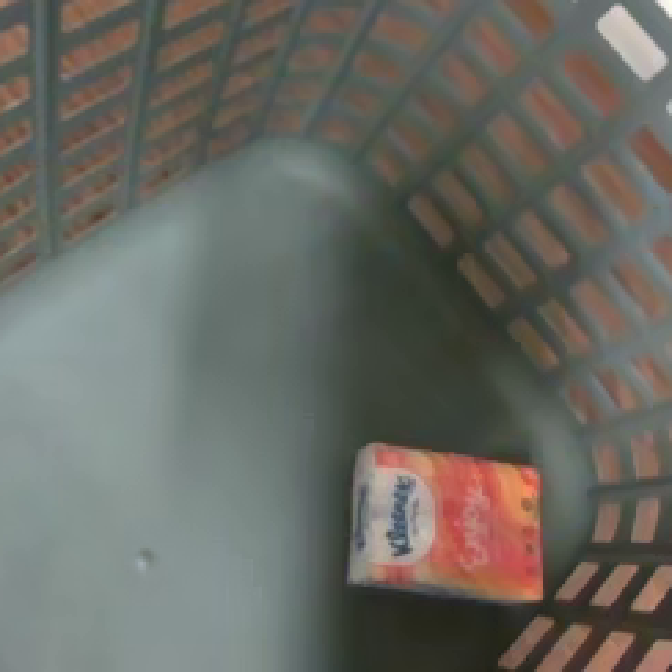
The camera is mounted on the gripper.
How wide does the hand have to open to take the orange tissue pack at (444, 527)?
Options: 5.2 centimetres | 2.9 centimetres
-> 5.2 centimetres
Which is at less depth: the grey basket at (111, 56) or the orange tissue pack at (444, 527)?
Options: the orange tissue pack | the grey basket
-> the grey basket
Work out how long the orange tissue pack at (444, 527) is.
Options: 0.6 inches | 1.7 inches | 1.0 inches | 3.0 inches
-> 3.0 inches
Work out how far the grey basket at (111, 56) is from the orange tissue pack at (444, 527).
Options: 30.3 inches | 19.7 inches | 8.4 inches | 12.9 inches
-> 8.4 inches
